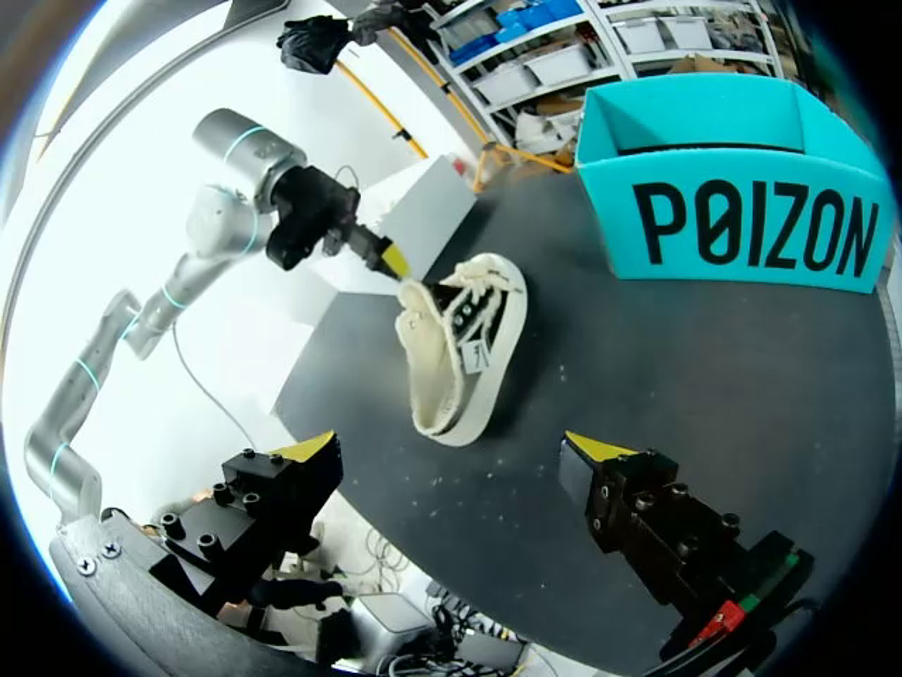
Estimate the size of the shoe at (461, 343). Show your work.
True size ≈ 21.0 cm
Edges: (461, 263), (461, 446)
Size in pixels = 446 − 263 = 183 px
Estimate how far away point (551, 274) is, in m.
0.383
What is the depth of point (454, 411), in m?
0.297
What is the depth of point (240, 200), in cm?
29.2
